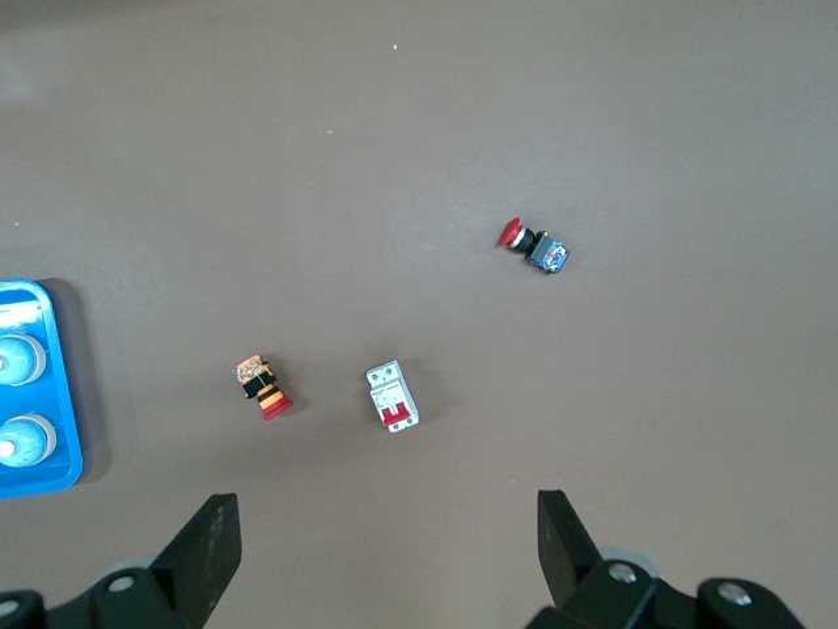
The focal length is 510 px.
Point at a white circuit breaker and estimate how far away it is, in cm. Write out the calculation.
Position in the image: (390, 393)
Opposite edges: (379, 367), (404, 428)
Apparent size = √((404 − 379)² + (428 − 367)²) = 66 px
Real size ≈ 7.5 cm
Depth = focal length × real size ÷ apparent size = 510 × 7.5 ÷ 66 = 58.0 cm
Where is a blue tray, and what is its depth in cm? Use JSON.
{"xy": [28, 313], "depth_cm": 62.6}
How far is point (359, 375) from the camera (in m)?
0.636
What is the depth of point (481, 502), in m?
0.650
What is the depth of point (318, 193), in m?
0.618
